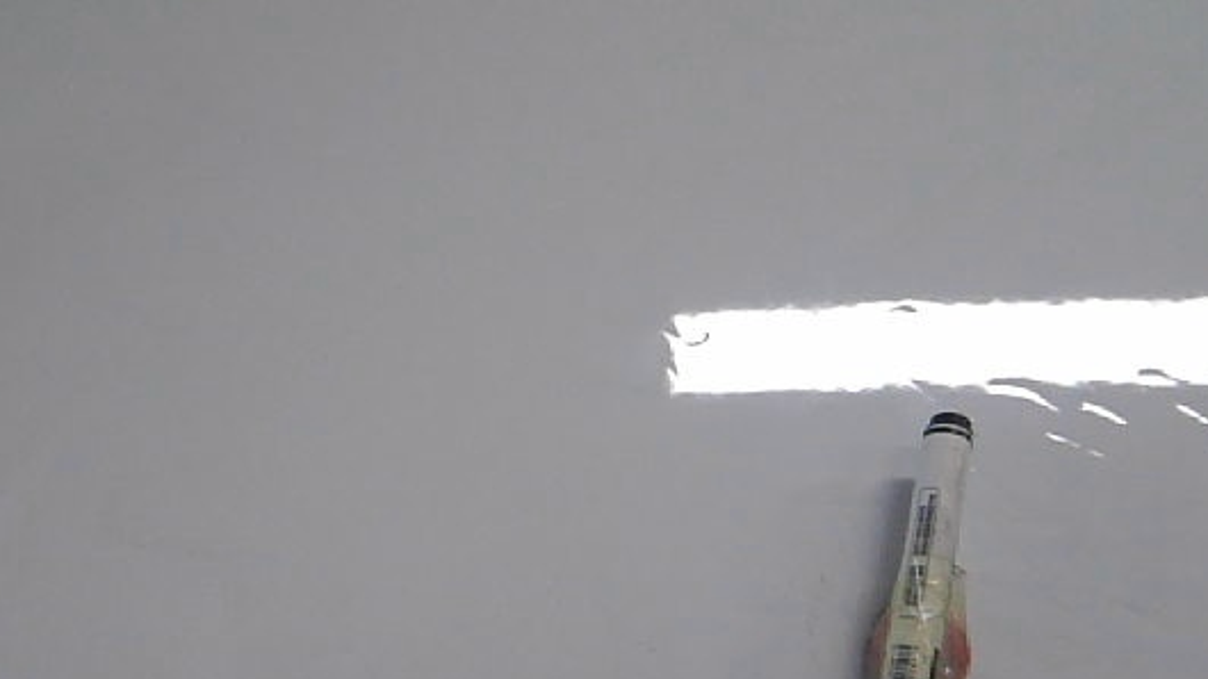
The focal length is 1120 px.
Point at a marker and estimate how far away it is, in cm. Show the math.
Position in the image: (924, 591)
Edges: (887, 627), (946, 632)
Span in the image = sqrt((946 - 887)^2 + (632 - 627)^2) = 59 px
Physical span ≈ 1.7 cm
Distance from the camera = focal length * physical span / span in the image = 1120 * 1.7 / 59 = 32.3 cm
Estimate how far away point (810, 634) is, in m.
0.357
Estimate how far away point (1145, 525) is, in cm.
37.4
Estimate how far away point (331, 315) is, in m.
0.400
